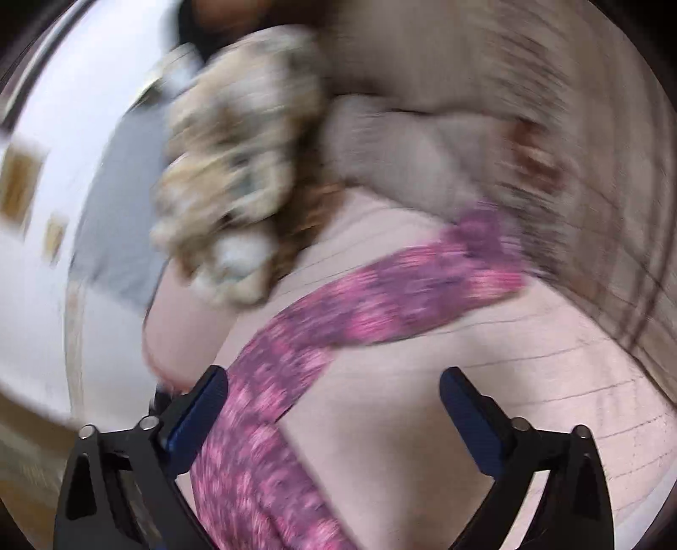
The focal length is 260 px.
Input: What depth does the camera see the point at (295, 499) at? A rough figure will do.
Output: The distance from the camera to the point at (295, 499) is 24 cm.
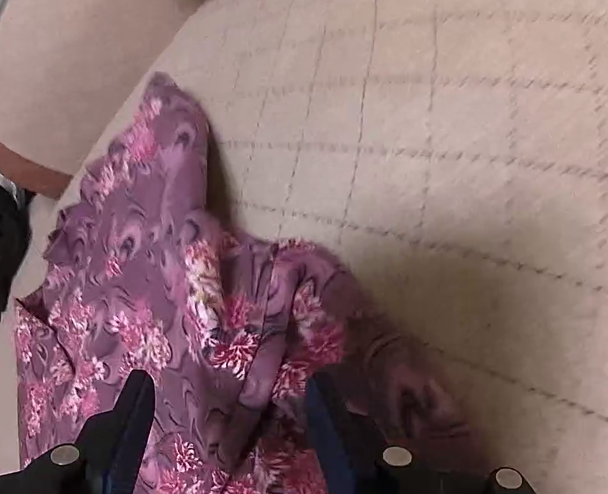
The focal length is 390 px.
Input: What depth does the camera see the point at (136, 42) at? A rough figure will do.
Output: The distance from the camera to the point at (136, 42) is 36 cm.
